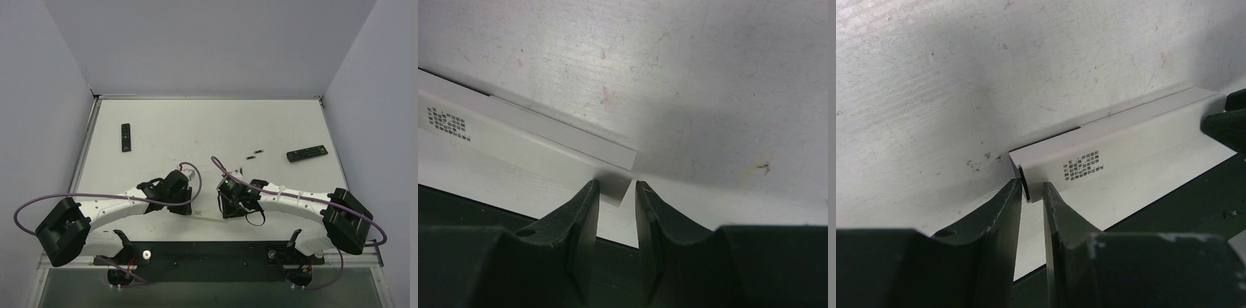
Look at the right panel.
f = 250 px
Give the depth of the white remote @ 1137,138 relative to the camera.
A: 156 mm
B: 101 mm
A
camera-to-point at 1021,249 minus camera-to-point at 1102,125?
A: 26 mm
B: 12 mm
C: 40 mm
D: 18 mm
C
I want to know how far the point at 1149,223 is from the camera.
A: 48 mm
B: 246 mm
C: 143 mm
D: 83 mm
B
